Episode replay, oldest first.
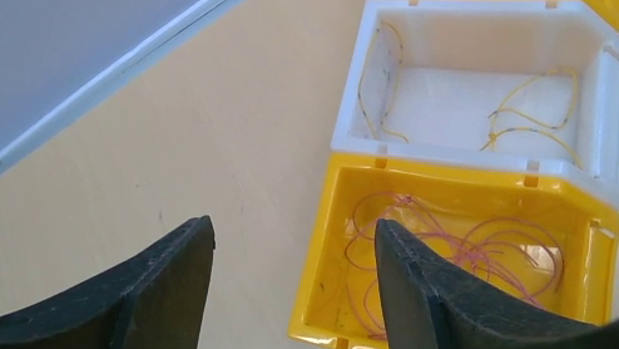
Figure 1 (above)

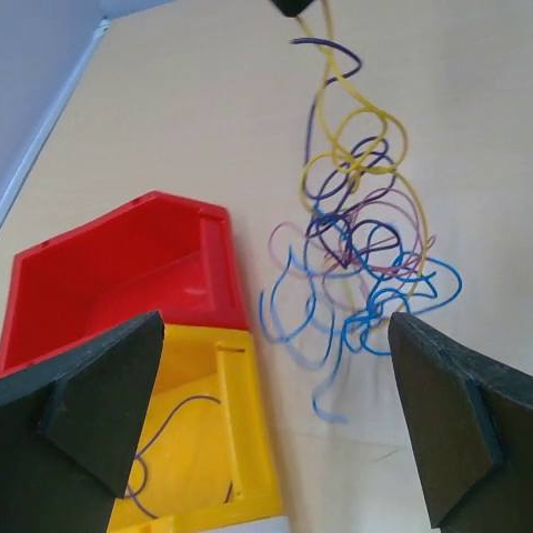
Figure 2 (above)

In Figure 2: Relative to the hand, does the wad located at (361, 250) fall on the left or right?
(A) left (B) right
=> (B) right
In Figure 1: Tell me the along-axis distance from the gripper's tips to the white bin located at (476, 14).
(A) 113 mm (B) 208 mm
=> (B) 208 mm
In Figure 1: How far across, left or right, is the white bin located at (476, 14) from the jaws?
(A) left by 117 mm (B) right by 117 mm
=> (B) right by 117 mm
